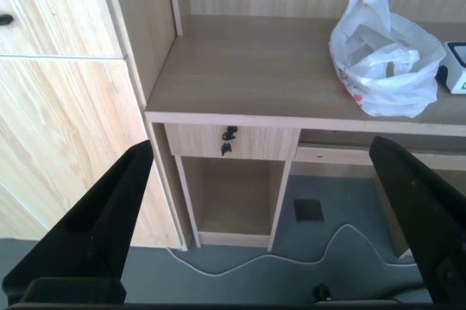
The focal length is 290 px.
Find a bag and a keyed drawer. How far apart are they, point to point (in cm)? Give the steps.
Bag: pixel (387, 55), depth ≈ 48.3 cm
Keyed drawer: pixel (196, 140), depth ≈ 61.1 cm
Offset in the image plane ≈ 36.6 cm
Depth offset = 61.1 − 48.3 = 12.8 cm
Distance = √(offset in the image plane² + depth offset²) = √(36.6² + 12.8²) = 38.8 cm
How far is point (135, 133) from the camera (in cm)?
59.0
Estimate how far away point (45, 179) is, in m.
0.718
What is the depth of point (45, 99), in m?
0.536
